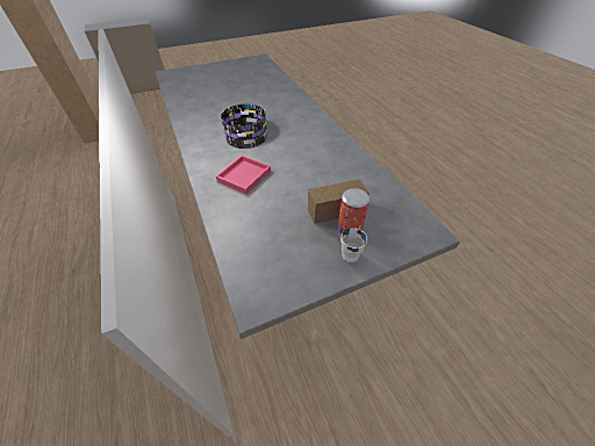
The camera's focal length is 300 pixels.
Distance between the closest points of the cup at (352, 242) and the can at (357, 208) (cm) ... 2.8
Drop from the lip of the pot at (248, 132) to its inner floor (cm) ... 8.7
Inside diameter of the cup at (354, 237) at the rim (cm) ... 5.8
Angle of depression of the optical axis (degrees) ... 48
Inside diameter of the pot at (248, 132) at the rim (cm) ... 15.4
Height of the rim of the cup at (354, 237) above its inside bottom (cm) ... 7.3
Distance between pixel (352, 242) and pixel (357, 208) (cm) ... 9.1
